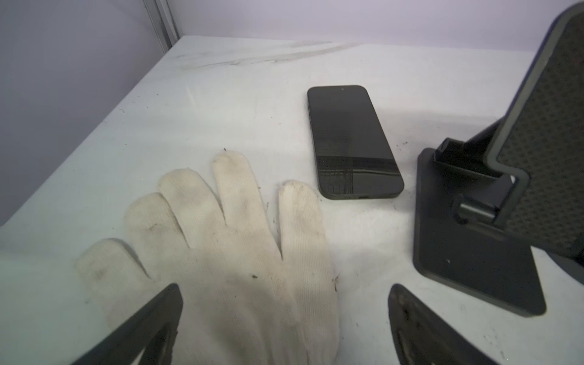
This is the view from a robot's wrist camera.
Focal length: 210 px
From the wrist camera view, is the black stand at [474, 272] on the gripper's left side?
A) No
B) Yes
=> A)
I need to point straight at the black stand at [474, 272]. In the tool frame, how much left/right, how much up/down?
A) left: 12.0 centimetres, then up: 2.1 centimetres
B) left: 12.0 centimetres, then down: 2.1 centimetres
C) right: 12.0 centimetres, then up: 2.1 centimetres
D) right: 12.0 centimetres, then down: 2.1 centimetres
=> D)
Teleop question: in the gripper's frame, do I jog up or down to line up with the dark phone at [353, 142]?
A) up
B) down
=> A)
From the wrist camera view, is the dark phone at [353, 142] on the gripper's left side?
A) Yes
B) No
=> B)
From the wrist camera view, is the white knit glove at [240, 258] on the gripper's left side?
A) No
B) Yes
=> B)
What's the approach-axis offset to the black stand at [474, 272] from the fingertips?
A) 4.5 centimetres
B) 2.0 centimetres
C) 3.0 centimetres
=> C)
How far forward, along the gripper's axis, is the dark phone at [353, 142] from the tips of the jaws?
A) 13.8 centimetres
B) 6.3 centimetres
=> A)
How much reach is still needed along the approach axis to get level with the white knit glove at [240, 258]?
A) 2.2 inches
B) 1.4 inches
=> B)
